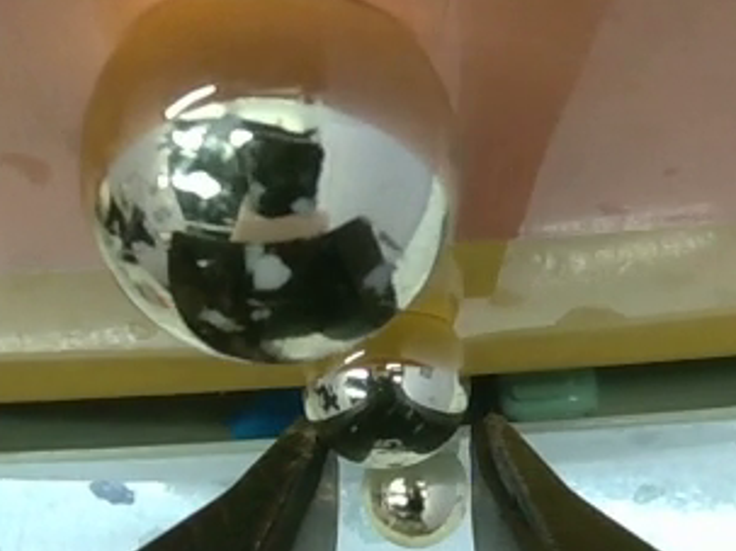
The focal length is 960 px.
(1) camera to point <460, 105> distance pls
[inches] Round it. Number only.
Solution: 4
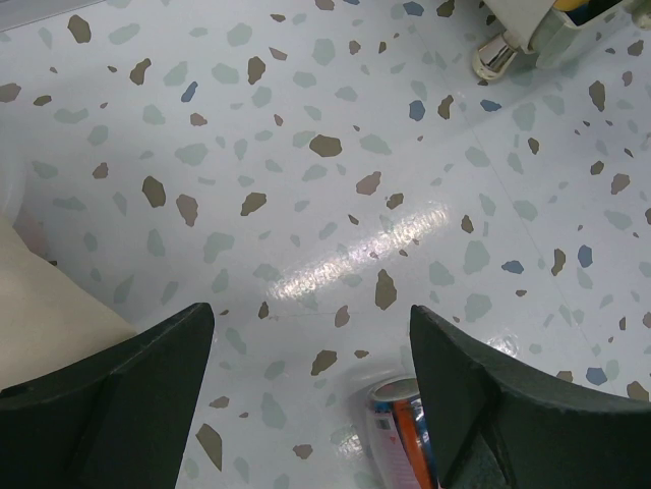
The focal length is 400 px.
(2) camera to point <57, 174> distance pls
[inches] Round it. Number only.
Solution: 9
